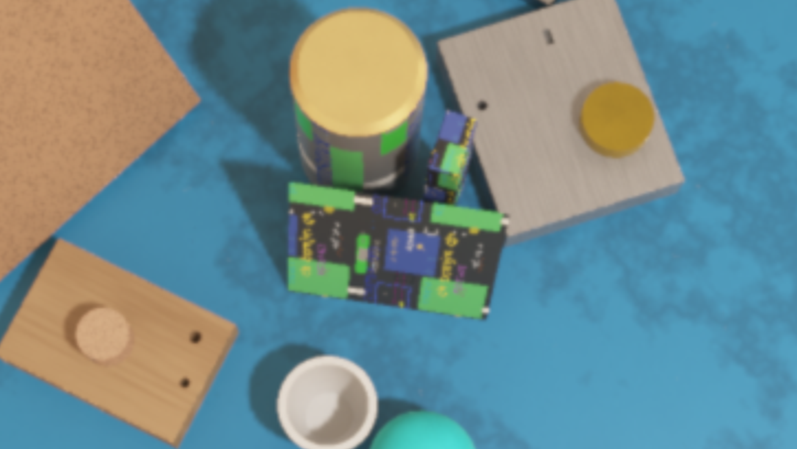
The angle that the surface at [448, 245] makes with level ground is 69°.
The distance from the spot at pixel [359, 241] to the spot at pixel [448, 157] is 7 centimetres.
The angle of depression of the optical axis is 73°.
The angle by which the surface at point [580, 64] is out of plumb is 90°.
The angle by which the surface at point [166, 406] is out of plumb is 90°.
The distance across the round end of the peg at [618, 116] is 4 centimetres.
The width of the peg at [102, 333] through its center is 3 centimetres.
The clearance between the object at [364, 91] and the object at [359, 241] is 2 centimetres.
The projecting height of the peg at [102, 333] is 2 centimetres.
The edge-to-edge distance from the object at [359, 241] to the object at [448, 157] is 1 centimetre.
